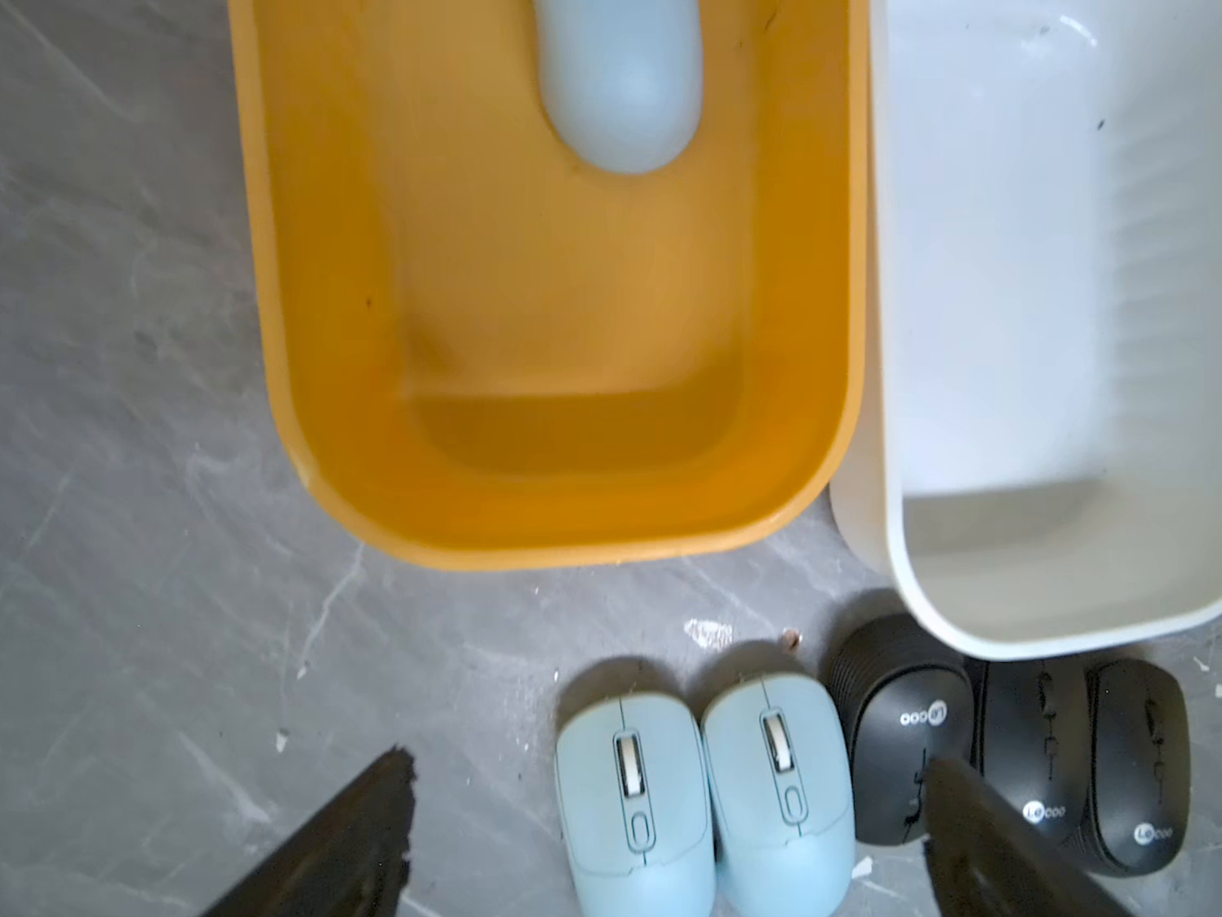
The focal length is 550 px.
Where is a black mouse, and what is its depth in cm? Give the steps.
Location: (897, 685)
Endpoints: (846, 739), (972, 715)
Size in pixels = √((972 − 846)² + (739 − 715)²) = 128 px
Real size ≈ 5.4 cm
Distance from the camera = focal length × real size ÷ size in pixels = 550 × 5.4 ÷ 128 = 23.2 cm
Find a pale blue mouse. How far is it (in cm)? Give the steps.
Location: (619, 49)
Endpoints: (540, 86), (703, 86)
Size in pixels = 703 − 540 = 163 px
Real size ≈ 5.6 cm
Distance from the camera = focal length × real size ÷ size in pixels = 550 × 5.6 ÷ 163 = 18.9 cm
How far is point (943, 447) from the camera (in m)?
0.242
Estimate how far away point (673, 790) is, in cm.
20.5
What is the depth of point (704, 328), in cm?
21.8
